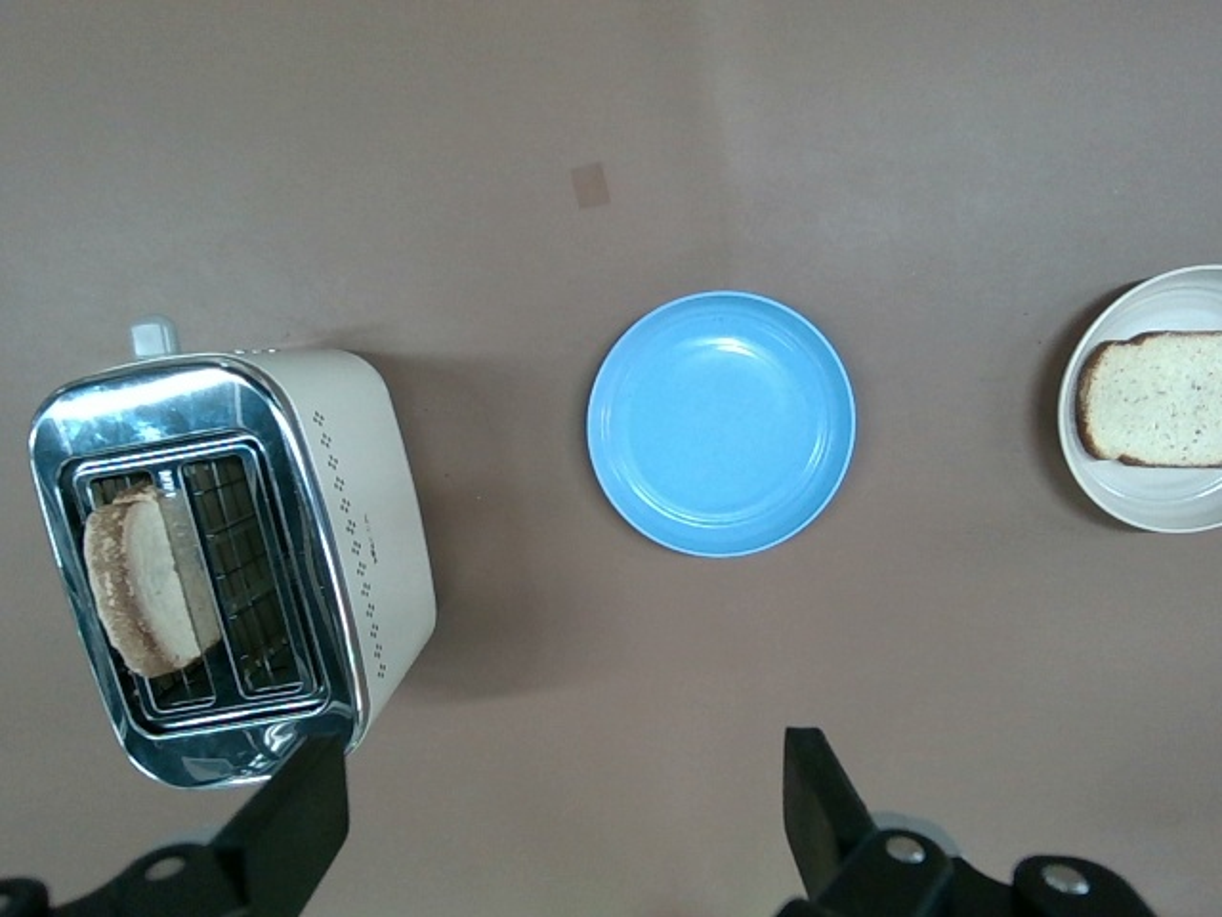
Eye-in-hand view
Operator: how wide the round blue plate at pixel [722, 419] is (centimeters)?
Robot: 20.1 centimeters
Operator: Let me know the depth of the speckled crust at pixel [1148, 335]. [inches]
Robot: 21.6 inches
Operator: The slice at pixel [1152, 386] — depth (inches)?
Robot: 21.6 inches
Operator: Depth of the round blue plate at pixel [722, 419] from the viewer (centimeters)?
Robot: 56.4 centimeters
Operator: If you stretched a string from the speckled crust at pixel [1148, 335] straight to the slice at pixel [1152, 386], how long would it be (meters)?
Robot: 0.039 meters
